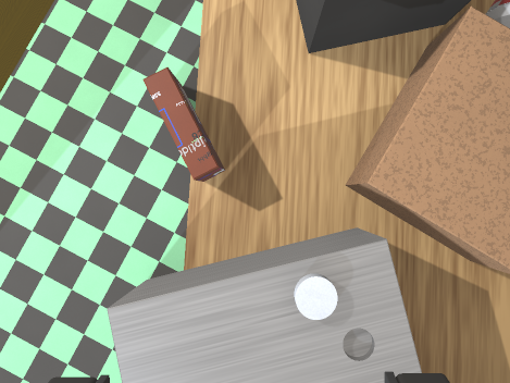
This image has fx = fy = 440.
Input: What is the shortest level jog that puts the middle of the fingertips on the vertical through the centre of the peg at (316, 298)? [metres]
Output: 0.03 m
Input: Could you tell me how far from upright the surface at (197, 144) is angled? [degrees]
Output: 90 degrees
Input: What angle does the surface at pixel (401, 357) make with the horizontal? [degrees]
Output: 0 degrees
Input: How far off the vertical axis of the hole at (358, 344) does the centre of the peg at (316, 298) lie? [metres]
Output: 0.03 m
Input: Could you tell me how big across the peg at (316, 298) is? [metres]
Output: 0.02 m
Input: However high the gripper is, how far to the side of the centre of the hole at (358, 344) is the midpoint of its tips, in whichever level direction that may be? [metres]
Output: 0.05 m
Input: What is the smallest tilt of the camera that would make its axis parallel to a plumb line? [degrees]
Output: 1 degree
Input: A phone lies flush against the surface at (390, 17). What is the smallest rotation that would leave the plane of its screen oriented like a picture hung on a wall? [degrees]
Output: 0 degrees
